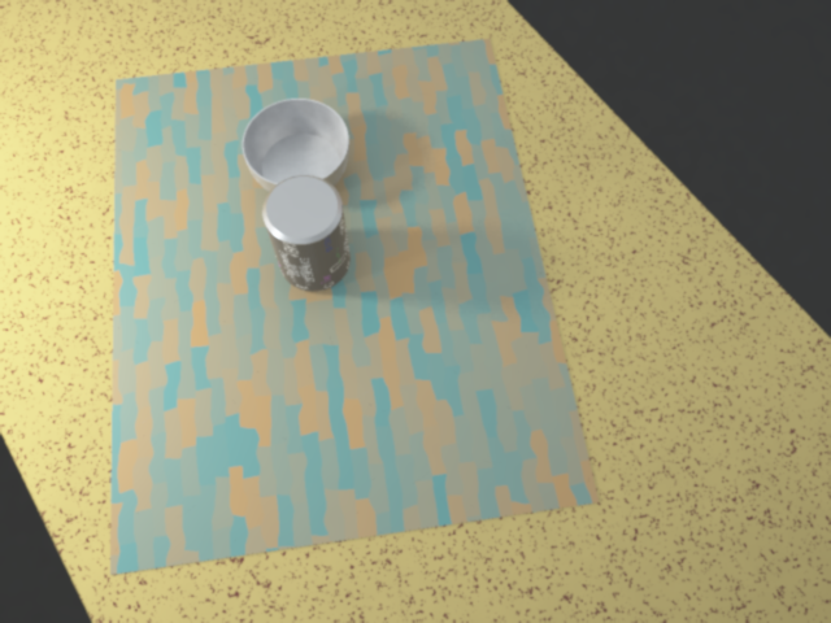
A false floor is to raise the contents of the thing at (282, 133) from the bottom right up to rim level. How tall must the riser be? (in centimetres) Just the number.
4.5
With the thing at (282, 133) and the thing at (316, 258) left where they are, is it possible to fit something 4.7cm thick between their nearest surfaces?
no
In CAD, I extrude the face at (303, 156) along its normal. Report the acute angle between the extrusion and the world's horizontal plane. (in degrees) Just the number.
90
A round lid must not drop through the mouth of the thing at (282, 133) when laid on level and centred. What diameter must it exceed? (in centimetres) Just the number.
10.9
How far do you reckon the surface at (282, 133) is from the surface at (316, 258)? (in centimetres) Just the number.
20.9
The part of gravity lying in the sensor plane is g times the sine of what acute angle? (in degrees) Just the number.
24
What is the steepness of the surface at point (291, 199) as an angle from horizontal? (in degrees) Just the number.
0
